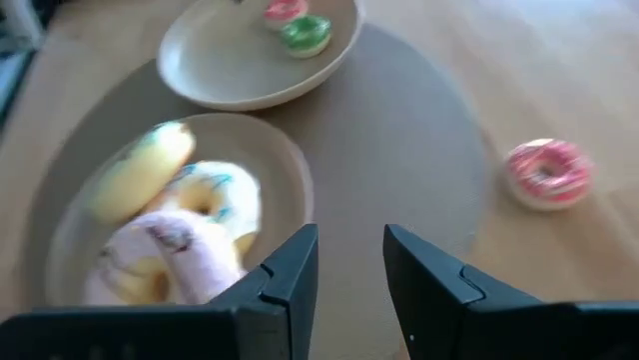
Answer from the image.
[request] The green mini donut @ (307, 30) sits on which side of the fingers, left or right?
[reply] left
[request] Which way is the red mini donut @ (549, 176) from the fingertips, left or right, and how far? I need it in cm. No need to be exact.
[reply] right: 13 centimetres
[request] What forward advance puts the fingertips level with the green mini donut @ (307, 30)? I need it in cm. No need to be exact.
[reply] roughly 24 centimetres
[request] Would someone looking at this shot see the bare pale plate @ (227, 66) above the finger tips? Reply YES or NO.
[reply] YES
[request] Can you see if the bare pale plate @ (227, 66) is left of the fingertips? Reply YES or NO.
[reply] YES
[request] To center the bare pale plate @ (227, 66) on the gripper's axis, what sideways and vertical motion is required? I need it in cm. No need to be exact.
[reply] left: 11 centimetres and up: 5 centimetres
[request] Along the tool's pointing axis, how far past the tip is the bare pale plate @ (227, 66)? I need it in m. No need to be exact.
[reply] roughly 0.25 metres
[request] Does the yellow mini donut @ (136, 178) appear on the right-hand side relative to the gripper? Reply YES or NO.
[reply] NO
